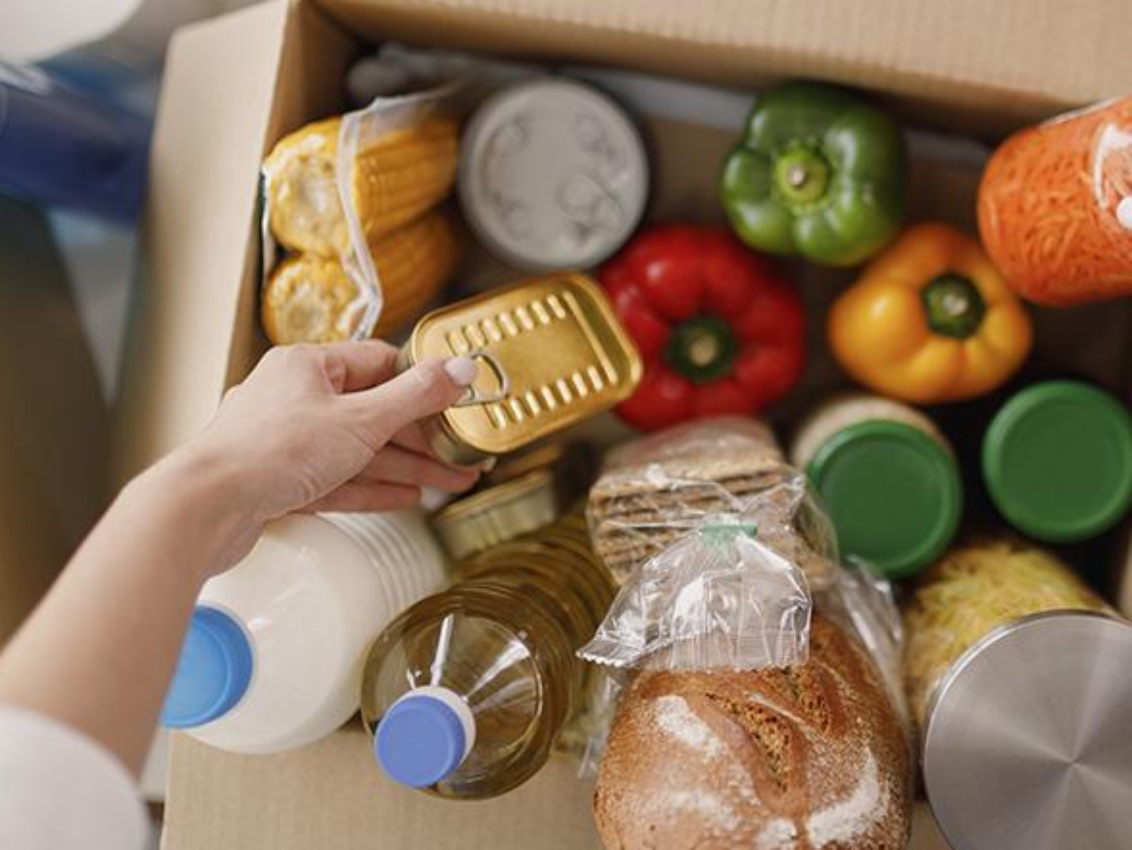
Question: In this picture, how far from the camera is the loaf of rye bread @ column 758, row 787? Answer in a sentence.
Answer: The camera sees the loaf of rye bread @ column 758, row 787 at a depth of 0.544 m.

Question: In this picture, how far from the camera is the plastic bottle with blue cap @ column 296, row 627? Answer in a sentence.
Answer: The camera sees the plastic bottle with blue cap @ column 296, row 627 at a depth of 0.585 m.

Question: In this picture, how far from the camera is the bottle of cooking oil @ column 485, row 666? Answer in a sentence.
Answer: The camera sees the bottle of cooking oil @ column 485, row 666 at a depth of 0.592 m.

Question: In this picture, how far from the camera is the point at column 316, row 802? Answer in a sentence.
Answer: The camera sees the point at column 316, row 802 at a depth of 0.635 m.

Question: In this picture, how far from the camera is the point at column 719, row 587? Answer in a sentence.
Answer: The camera sees the point at column 719, row 587 at a depth of 0.589 m.

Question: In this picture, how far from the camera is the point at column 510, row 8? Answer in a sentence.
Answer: The camera sees the point at column 510, row 8 at a depth of 0.642 m.

